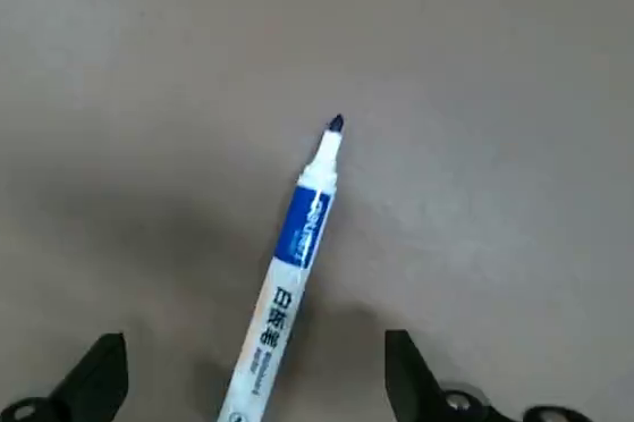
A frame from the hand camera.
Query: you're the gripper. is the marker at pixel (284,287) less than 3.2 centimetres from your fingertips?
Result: Yes.
